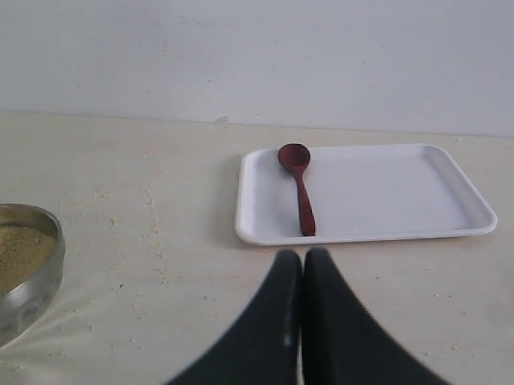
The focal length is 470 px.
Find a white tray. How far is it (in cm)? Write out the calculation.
Location: (385, 191)
Opposite edges: (238, 198), (476, 190)
Apparent size = sqrt((476 - 238)^2 + (198 - 190)^2) = 238 px
True size: about 26.3 cm
Distance = focal length * true size / apparent size = 470 * 26.3 / 238 = 51.9 cm
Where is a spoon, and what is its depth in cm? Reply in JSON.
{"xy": [293, 156], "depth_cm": 59.3}
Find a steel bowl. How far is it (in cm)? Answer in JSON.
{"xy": [26, 301], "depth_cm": 32.8}
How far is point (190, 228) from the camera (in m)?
0.484
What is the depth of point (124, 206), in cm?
51.9
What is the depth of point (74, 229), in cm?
48.2
